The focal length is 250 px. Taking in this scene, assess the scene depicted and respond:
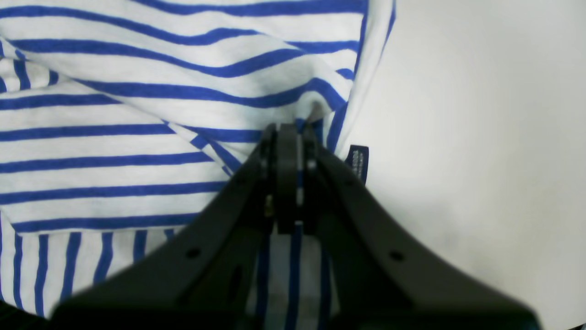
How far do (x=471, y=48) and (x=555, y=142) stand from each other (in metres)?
0.080

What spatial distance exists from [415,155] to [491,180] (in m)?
0.050

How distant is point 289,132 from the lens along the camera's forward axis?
0.103 meters

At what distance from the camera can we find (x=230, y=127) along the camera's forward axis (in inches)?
5.86

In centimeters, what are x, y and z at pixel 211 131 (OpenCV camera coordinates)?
(-4.9, -2.0, 14.8)

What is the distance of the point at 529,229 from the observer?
0.157m

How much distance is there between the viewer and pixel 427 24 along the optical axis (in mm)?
150

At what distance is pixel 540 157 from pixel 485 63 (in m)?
0.068

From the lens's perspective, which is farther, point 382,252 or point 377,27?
point 377,27

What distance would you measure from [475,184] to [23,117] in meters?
0.275

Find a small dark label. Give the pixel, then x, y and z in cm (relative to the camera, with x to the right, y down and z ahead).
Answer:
(358, 161), at (3.9, -0.2, 15.3)

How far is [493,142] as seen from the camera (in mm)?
154

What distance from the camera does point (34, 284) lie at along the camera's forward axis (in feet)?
0.492

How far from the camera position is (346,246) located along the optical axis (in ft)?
0.238

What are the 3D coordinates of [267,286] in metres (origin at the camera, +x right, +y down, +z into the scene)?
(-0.017, 0.075, 0.156)

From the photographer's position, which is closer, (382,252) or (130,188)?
(382,252)

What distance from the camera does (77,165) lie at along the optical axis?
0.486ft
